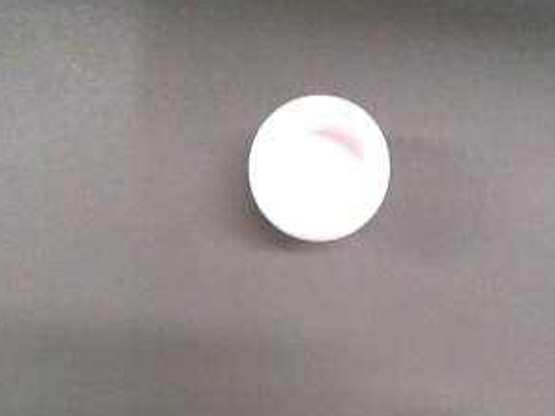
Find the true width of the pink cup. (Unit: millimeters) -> 80
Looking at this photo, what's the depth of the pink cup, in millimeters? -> 464
